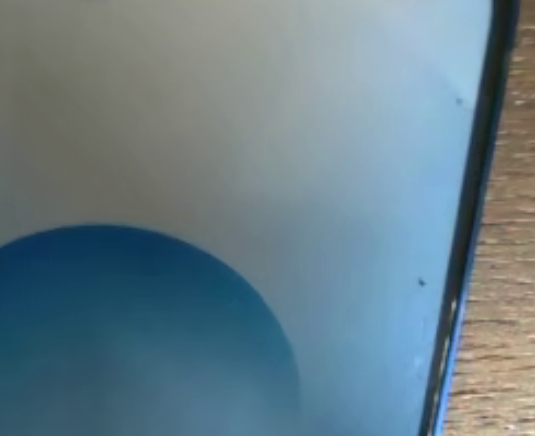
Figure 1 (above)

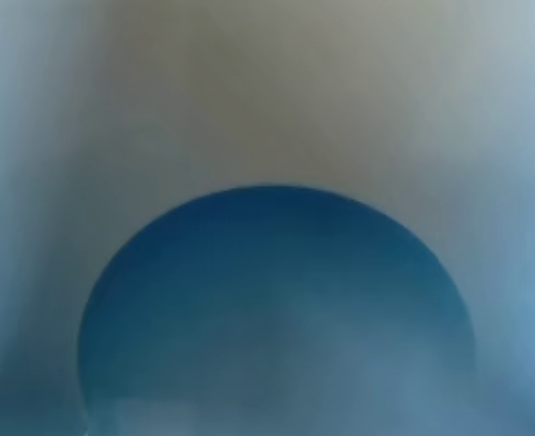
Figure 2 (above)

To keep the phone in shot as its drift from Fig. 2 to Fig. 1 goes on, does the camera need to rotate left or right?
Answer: left
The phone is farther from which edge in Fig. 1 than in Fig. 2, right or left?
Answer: right
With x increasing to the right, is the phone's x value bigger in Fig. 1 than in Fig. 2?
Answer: no
